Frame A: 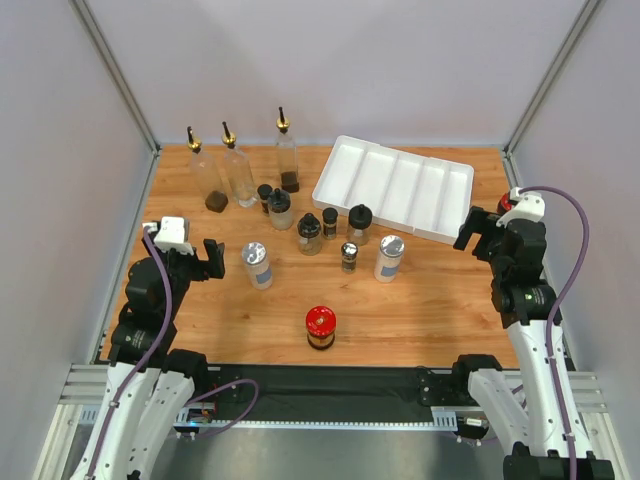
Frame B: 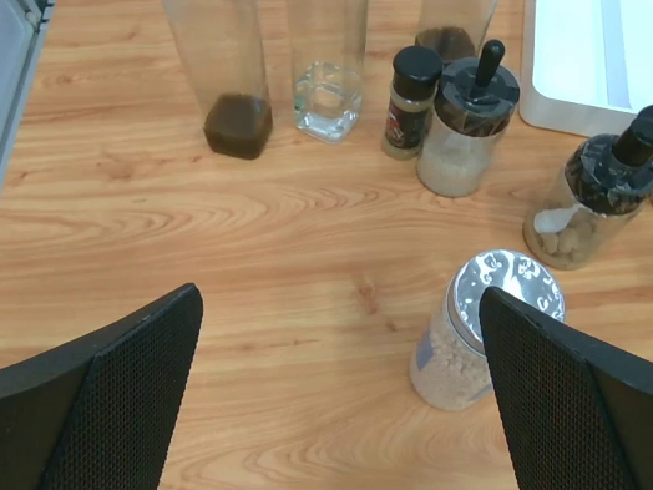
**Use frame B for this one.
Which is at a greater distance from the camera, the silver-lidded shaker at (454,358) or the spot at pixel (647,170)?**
the spot at pixel (647,170)

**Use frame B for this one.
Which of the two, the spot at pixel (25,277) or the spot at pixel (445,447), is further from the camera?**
the spot at pixel (25,277)

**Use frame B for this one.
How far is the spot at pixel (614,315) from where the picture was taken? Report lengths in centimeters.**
39.2 cm

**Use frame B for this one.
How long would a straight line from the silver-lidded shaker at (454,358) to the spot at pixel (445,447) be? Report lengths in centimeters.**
11.5 cm

